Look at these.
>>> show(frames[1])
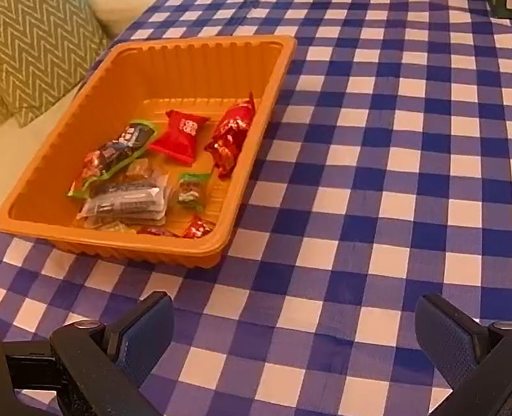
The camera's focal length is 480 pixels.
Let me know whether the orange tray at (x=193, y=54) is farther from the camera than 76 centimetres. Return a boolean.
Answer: False
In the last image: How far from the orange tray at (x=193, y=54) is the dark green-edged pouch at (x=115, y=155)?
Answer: 14.5 centimetres
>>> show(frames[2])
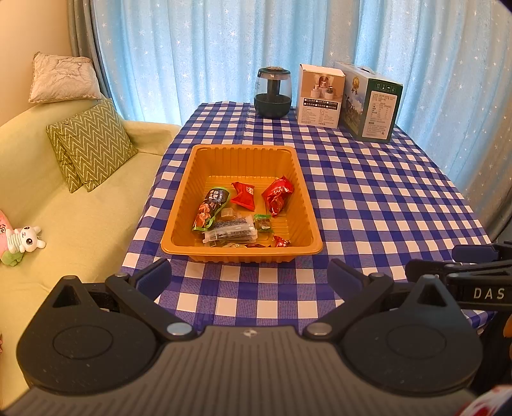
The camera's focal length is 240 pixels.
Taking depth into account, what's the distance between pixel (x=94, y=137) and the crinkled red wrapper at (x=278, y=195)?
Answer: 105.8 centimetres
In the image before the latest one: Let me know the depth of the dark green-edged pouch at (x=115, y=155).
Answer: 46.0 centimetres
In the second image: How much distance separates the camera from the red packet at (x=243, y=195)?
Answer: 44.5 centimetres
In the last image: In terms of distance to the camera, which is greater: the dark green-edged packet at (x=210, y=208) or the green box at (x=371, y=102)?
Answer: The green box
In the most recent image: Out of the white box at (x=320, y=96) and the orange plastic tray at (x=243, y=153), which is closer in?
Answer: The orange plastic tray
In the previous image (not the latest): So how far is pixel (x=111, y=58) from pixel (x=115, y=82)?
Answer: 2.7 centimetres
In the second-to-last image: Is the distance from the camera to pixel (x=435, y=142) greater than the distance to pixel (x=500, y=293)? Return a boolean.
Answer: True
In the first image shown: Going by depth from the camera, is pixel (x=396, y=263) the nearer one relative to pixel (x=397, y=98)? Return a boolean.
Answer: True
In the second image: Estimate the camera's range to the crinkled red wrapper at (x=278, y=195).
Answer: 43.0 centimetres
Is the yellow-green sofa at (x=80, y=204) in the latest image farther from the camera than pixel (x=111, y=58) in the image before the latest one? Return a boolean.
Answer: True
